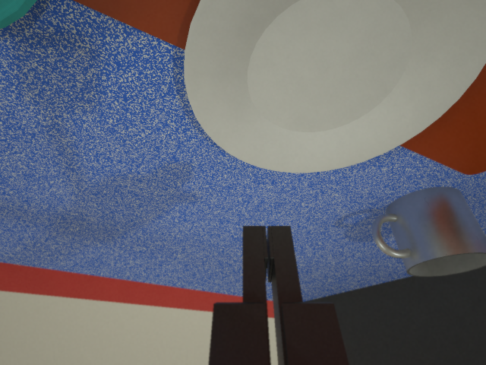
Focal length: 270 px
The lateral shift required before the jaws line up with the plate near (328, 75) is 5 centimetres right.
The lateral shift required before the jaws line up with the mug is 20 centimetres right.
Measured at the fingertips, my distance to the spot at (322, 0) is 14 centimetres.
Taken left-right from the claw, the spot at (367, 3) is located 6 centimetres right.
